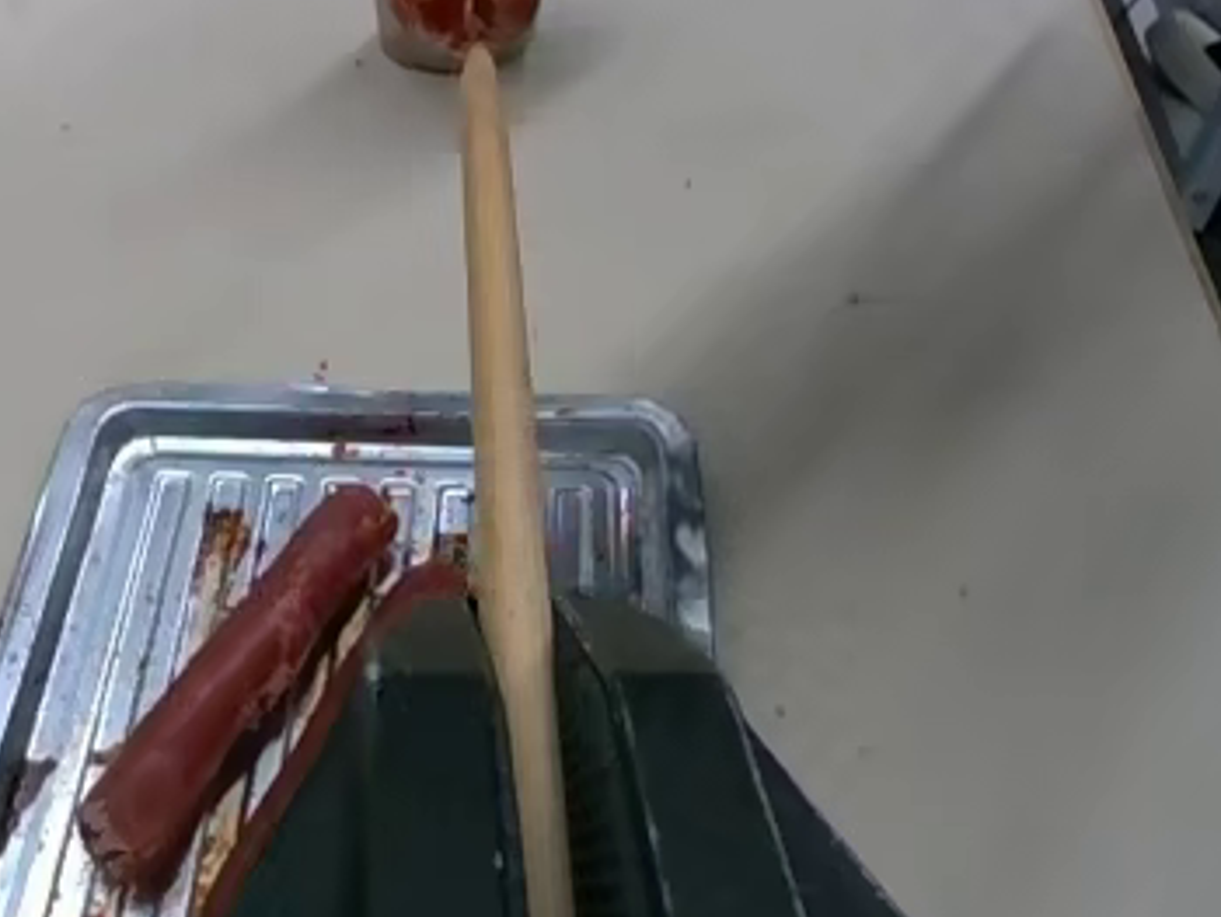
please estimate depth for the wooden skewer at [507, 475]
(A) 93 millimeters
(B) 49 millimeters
A

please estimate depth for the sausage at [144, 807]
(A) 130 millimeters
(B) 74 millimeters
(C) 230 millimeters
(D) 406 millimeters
C

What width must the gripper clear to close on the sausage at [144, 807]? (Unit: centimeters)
1.8 centimeters

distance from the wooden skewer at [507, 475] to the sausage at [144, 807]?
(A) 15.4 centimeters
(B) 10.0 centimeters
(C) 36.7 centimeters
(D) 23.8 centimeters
A

